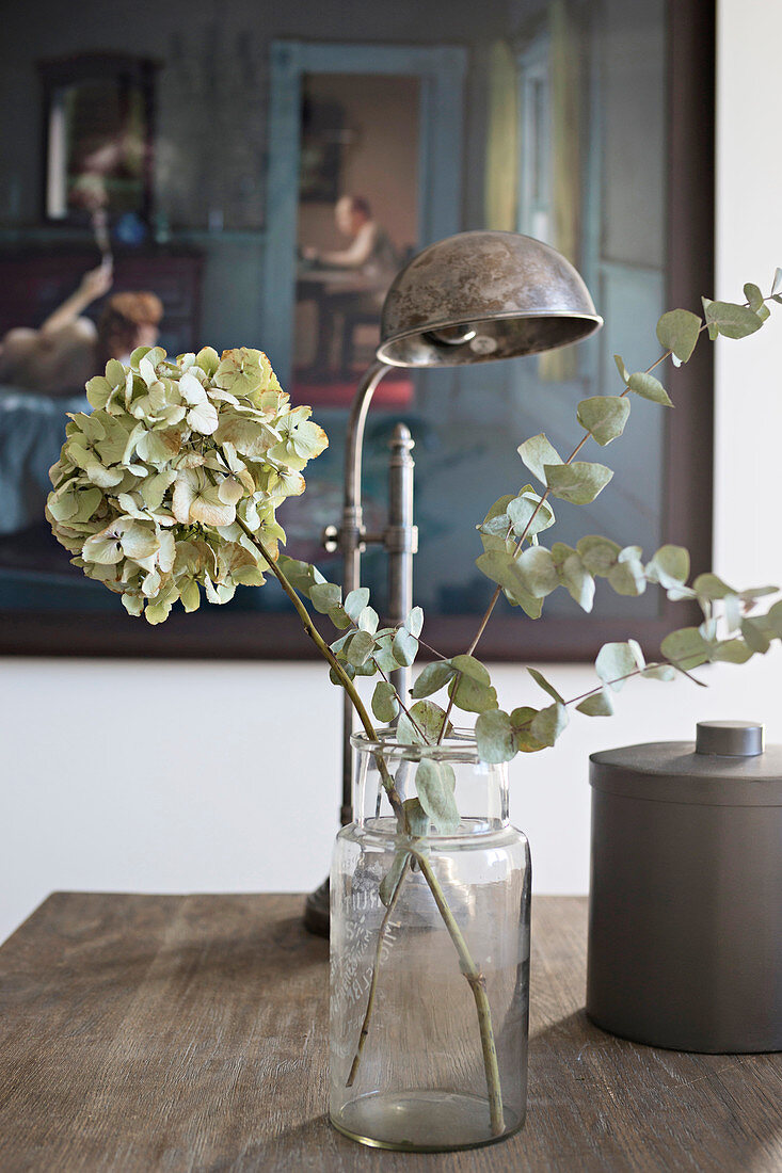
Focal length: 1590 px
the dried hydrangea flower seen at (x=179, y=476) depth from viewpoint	92.3 centimeters.
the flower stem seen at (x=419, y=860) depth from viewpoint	91.8 centimeters.
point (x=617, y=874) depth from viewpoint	105.1 centimeters.
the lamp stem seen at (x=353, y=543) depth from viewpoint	132.8 centimeters.
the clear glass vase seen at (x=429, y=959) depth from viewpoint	92.2 centimeters.
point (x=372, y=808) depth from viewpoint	95.3 centimeters.
